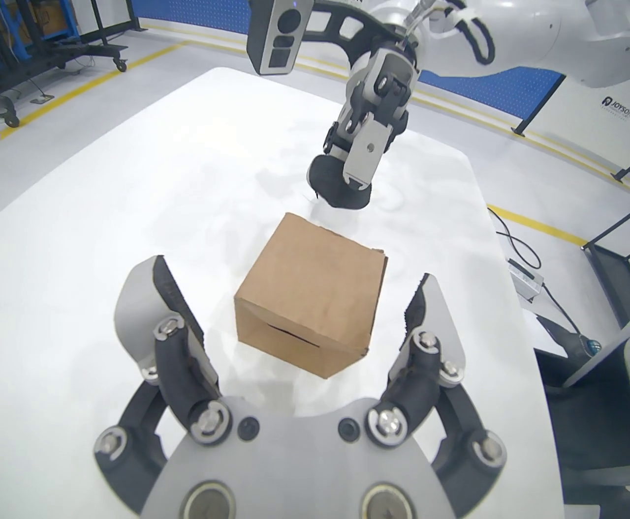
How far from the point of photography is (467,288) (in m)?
0.28

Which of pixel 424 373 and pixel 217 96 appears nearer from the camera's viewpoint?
pixel 424 373

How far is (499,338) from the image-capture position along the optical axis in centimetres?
25.0

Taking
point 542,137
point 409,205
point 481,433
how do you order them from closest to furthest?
point 481,433 < point 409,205 < point 542,137

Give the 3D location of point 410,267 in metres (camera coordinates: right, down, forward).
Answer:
(0.132, 0.004, 0.283)

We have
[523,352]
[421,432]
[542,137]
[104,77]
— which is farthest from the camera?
[542,137]

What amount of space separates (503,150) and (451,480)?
9.507 feet

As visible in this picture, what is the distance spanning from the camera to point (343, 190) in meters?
0.20

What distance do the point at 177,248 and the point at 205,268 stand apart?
37 mm

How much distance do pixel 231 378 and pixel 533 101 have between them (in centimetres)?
353.1

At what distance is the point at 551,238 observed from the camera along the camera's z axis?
1.40m

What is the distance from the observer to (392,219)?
12.81 inches

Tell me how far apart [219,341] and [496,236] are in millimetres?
425

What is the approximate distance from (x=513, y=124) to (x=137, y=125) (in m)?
3.48

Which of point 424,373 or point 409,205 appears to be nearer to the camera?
point 424,373

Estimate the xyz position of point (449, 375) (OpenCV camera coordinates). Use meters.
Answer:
(0.049, 0.037, 0.076)

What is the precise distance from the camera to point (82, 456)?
13.0 cm

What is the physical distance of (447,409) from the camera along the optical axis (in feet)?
0.24

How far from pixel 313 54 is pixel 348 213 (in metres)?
2.96

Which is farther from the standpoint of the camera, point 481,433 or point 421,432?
point 421,432

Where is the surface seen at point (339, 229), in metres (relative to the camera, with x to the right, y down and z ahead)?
(0.048, -0.042, 0.293)

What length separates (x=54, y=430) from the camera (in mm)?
134

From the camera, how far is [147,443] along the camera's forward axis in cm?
6.6
